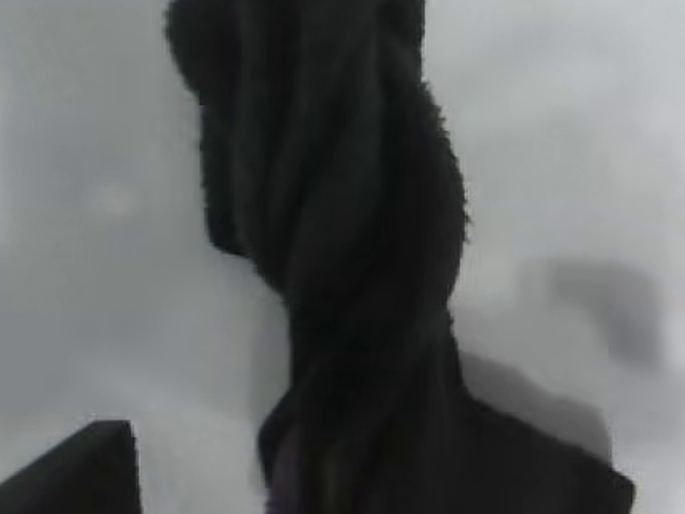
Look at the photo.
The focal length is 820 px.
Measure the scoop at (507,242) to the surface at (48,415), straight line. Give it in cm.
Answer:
not in frame
